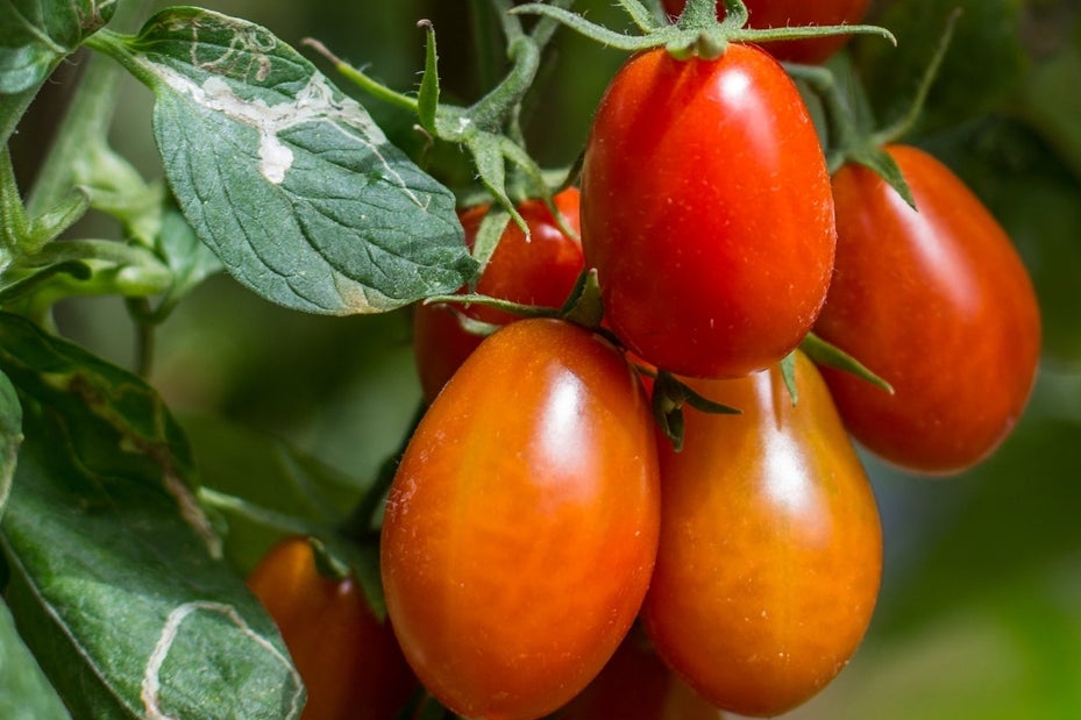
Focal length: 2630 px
Which one's further back, pixel 228,460 or the cluster of tomatoes at 620,525? pixel 228,460
What's the depth of the tomato leaf at 291,173 in this frame? Report lengths in mm. around 320mm
Could you estimate how far the deep red tomato at 521,521 is from the camera? Report lengths in mm. around 311mm
depth from camera for pixel 297,173
Report lengths in mm. around 320mm
Estimate depth: pixel 701,529. Report lengths in mm. around 327mm
